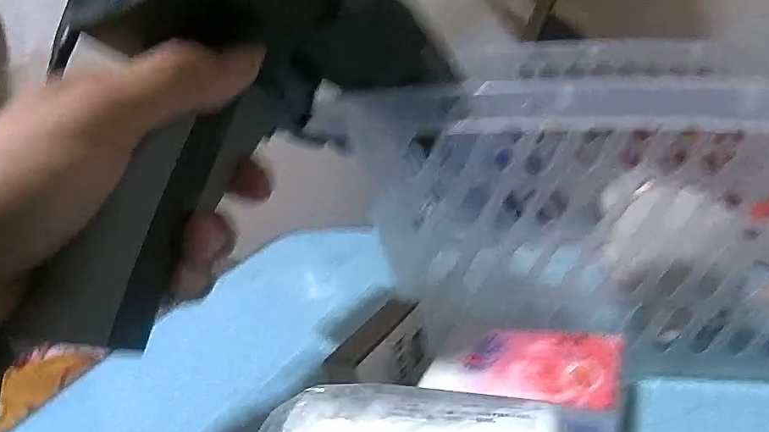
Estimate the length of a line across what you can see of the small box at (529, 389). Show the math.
True span ≈ 7.4 cm
Endpoints: (419, 382), (623, 396)
Apparent span = √((623 - 419)² + (396 - 382)²) = 204 px
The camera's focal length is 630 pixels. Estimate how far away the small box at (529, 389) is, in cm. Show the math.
Depth = focal length · true span / apparent span = 630 · 7.4 / 204 = 22.9 cm
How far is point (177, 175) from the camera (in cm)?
17.1
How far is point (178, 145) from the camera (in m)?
0.168
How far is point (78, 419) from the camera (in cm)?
28.0
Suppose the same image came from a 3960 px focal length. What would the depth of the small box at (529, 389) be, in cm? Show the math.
Depth = focal length · true span / apparent span = 3960 · 7.4 / 204 = 143.6 cm
